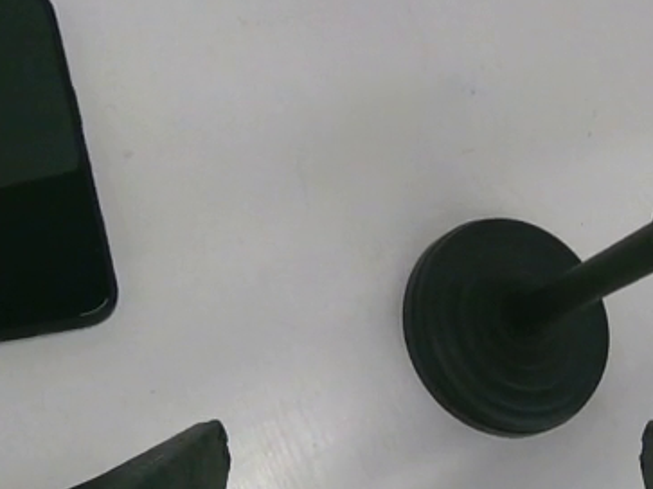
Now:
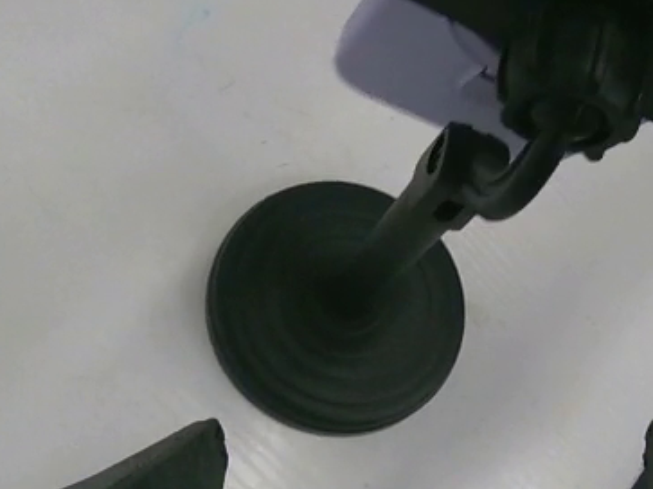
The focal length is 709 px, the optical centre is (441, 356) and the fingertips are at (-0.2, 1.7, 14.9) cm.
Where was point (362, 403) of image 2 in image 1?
[504, 407]
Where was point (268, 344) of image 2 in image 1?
[448, 332]
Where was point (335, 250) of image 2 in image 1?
[521, 280]
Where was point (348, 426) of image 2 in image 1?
[483, 424]
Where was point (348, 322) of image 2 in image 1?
[517, 336]
